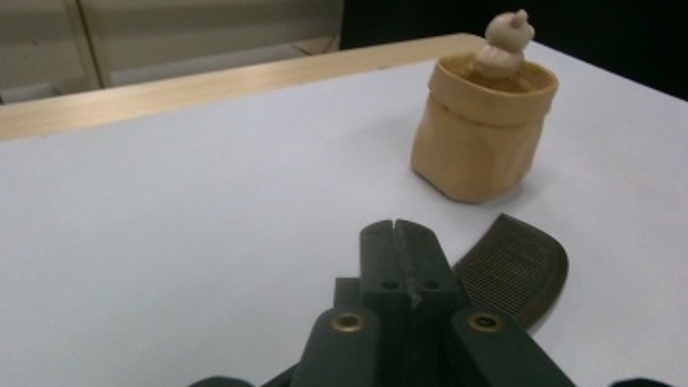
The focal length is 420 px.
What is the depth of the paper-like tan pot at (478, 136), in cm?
26.3
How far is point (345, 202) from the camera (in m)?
0.261
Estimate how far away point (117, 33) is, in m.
1.225
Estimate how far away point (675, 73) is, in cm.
65.3
